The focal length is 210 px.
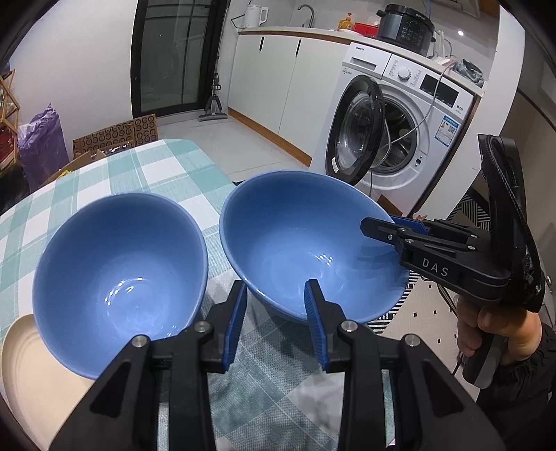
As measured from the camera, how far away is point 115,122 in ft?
2.531

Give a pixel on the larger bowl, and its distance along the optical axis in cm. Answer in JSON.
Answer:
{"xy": [306, 243], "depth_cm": 24.5}

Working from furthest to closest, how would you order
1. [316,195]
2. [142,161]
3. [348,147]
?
[348,147], [142,161], [316,195]

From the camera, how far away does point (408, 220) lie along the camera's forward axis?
0.621ft

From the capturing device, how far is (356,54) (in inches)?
26.10

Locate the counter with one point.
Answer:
(327, 35)

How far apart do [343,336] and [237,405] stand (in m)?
0.156

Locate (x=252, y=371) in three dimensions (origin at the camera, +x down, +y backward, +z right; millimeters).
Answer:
(138, -174, -23)

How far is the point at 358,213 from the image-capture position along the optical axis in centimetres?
22.5

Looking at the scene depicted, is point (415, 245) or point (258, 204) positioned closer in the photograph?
point (415, 245)

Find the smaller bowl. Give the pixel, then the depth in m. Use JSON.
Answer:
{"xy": [122, 271], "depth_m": 0.184}

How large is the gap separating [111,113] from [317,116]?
3.769 ft

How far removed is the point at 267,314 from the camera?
221 mm

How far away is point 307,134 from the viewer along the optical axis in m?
1.218

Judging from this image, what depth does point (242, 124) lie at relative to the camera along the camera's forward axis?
169.5cm

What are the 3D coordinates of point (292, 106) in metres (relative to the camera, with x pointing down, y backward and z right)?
(-0.804, -1.211, 0.101)

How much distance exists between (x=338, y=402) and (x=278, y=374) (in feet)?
0.239

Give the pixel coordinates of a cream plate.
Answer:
(31, 368)

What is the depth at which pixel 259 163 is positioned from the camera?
1288mm

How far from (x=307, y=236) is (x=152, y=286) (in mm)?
182

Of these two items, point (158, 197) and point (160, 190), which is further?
point (160, 190)
